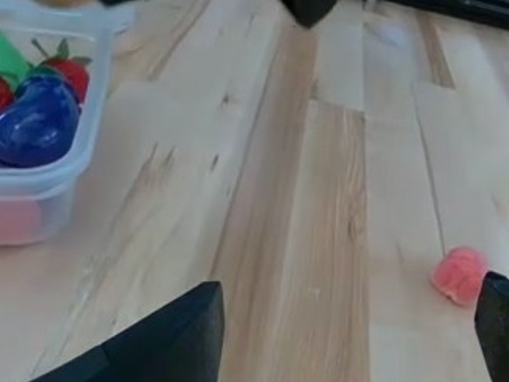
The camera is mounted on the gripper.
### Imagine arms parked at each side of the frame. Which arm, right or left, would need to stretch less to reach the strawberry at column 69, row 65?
left

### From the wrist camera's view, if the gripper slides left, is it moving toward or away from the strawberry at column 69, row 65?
toward

